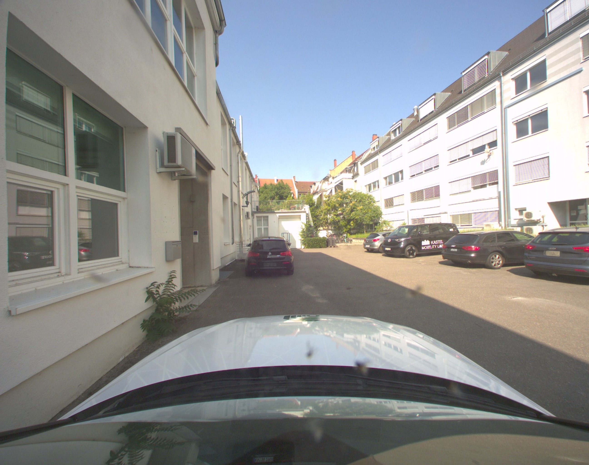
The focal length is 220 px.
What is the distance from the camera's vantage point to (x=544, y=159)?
46.4 ft

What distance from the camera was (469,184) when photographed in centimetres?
1899

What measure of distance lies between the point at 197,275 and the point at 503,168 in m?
21.5

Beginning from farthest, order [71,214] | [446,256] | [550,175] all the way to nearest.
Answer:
1. [550,175]
2. [446,256]
3. [71,214]

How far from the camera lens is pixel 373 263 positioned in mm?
10504

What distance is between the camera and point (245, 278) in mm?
7488

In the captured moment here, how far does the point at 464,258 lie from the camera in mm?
8482

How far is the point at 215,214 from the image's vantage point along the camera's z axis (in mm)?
7018

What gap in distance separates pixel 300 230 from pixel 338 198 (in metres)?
10.3

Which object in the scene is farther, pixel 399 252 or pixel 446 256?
pixel 399 252

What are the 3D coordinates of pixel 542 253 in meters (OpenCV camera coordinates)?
(6.99, 0.62, 6.30)

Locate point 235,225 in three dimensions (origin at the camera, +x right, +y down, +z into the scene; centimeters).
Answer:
(-414, -37, 1459)

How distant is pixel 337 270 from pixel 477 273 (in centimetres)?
468

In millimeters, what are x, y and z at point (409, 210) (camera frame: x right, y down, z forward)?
(13145, -2395, 26152)

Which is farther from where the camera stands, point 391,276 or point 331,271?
point 331,271

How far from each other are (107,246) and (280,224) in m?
21.1

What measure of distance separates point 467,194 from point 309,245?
1463cm

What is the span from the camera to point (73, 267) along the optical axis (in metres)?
2.40

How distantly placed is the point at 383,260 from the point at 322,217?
63.1 ft

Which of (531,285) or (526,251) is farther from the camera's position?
(526,251)

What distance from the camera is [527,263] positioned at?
21.5ft

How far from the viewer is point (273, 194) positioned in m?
52.2

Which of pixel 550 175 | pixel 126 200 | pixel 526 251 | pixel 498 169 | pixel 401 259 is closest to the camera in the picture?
pixel 126 200
